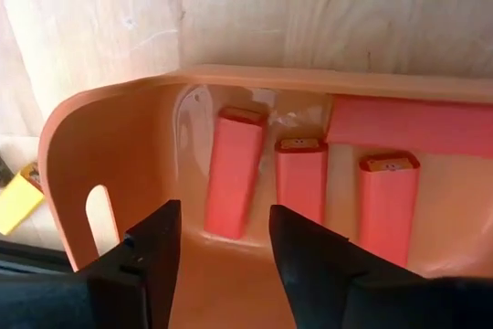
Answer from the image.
Gripper tips nearest to the thin yellow block at <19, 199> or the red block at <241, 123>? -> red block
